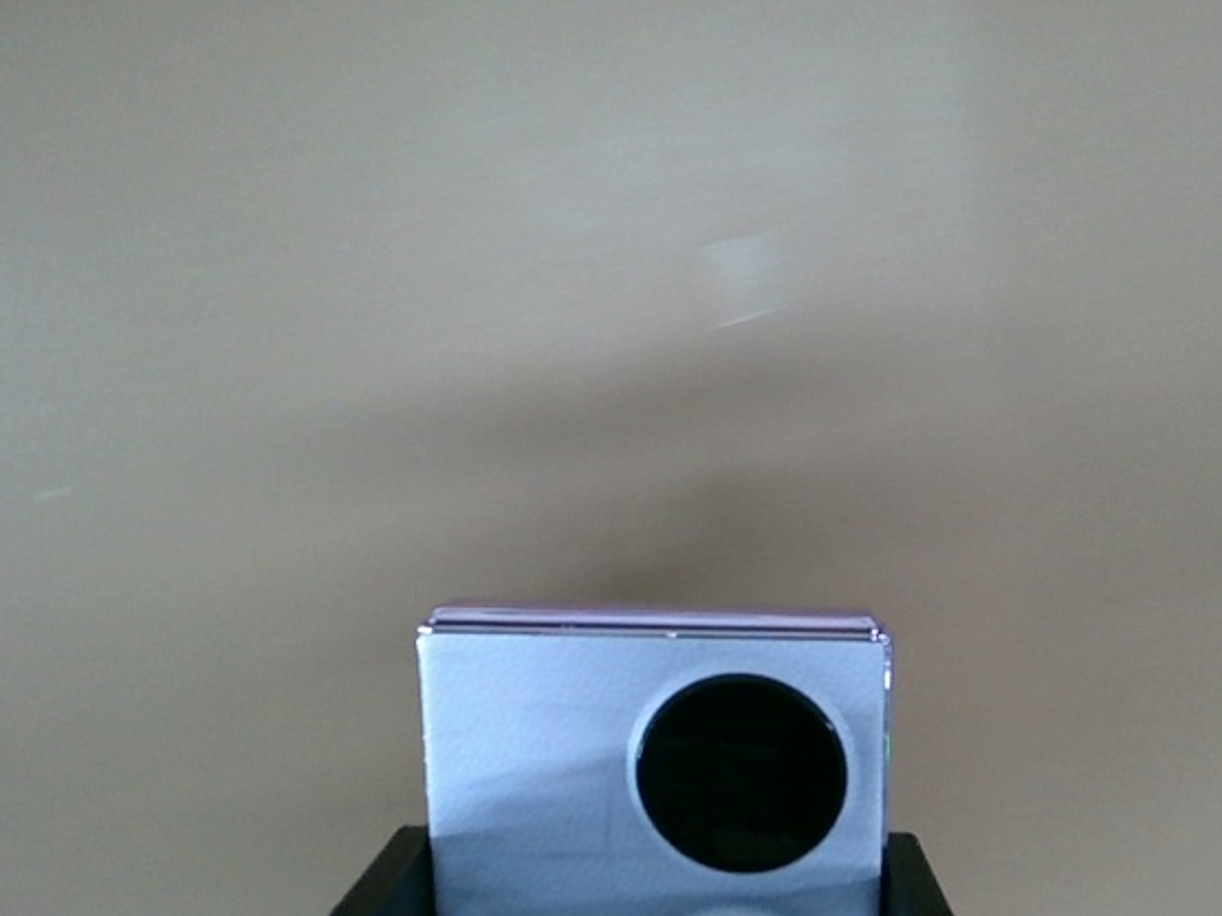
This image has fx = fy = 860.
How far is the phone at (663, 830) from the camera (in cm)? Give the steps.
Actual size ≈ 7.1 cm
Endpoints: (430, 830), (886, 830)
Size in the image = 886 - 430 = 456 px
Depth = focal length * actual size / size in the image = 860 * 7.1 / 456 = 13.4 cm
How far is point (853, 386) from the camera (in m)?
0.335
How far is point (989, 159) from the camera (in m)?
0.313
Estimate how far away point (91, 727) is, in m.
0.356
